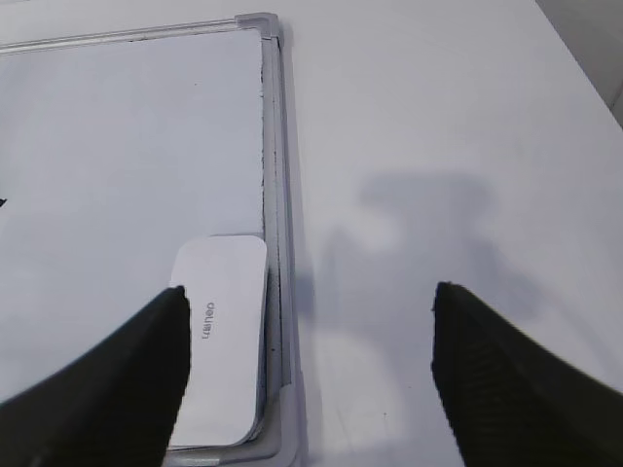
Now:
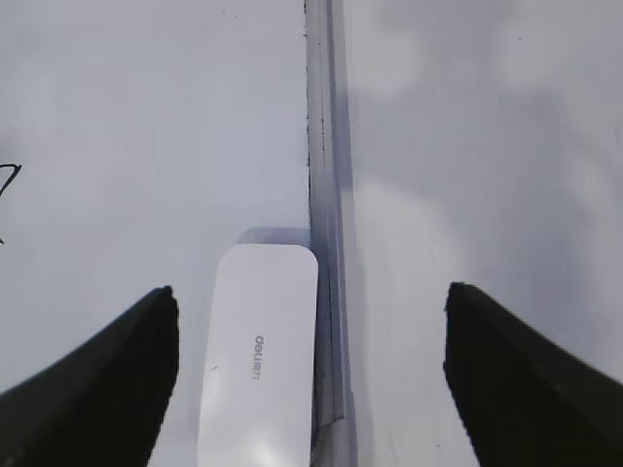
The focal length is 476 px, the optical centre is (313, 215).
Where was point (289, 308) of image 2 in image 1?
[240, 283]
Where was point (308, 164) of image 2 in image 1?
[262, 185]
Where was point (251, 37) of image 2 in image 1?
[217, 100]
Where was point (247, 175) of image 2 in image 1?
[208, 195]
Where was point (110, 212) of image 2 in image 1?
[81, 232]
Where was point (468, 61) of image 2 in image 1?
[394, 111]
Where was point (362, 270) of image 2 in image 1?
[310, 267]
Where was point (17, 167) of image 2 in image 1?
[2, 201]
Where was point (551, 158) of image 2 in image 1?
[467, 174]
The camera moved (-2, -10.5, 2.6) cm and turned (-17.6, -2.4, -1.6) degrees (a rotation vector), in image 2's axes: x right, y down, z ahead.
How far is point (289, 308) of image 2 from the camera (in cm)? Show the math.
In image 1: (240, 283)
Lens distortion: small
Corrected for the turn = (240, 283) rotated by (17.6, 2.4, 1.6) degrees = (260, 134)
Parallax in y = 134 - 308 = -174 px
Pixels from centre = 134 - 215 = -81 px
Depth = (focal length * move down - pixels from centre * move ahead) / parallax = (476 * (-10.5) - (-81) * 2.6) / (-174) = (-4998 - (-210.6)) / (-174) = -4787.4 / (-174) = 27.5 cm
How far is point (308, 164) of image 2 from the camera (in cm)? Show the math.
In image 1: (262, 185)
Lens distortion: small
Corrected for the turn = (262, 185) rotated by (17.6, 2.4, 1.6) degrees = (282, 29)
Parallax in y = 29 - 164 = -135 px
Pixels from centre = 29 - 215 = -186 px
Depth = (focal length * move down - pixels from centre * move ahead) / parallax = (476 * (-10.5) - (-186) * 2.6) / (-135) = (-4998 - (-483.6)) / (-135) = -4514.4 / (-135) = 33.4 cm
